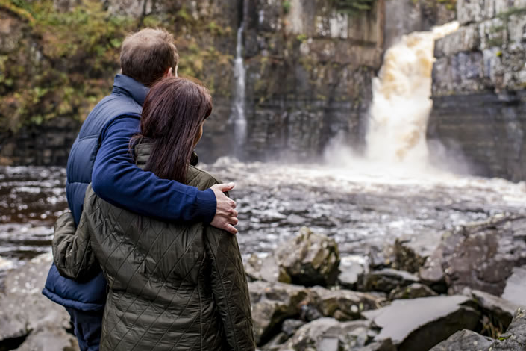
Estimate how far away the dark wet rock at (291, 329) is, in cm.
481.6
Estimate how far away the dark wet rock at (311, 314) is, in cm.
512.5
